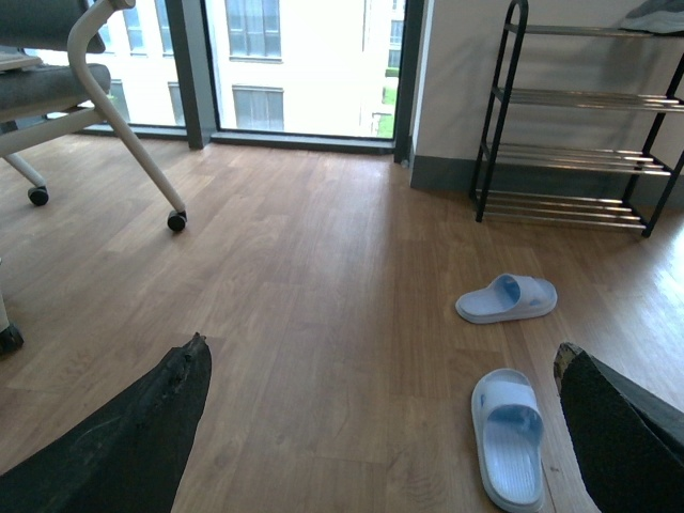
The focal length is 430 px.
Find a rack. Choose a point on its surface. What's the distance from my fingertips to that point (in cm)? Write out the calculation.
Where the fingertips would meet: pixel (378, 351), depth ~ 10.2 cm
Rack: pixel (618, 213), depth ~ 127.2 cm
Ahead = object depth - fingertip depth = 127.2 - 10.2 = 117.0 cm
Right of the fingertips ~ 82.6 cm
Down from the fingertips ~ -16.8 cm
Total distance = sqrt(ahead**2 + right**2 + down**2) = sqrt(117.0**2 + 82.6**2 + (-16.8)**2) = 144.2 cm
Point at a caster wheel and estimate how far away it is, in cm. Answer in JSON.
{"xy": [39, 197], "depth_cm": 127.7}
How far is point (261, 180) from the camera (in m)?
1.466
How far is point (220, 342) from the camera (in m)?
0.805
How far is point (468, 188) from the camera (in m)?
1.434
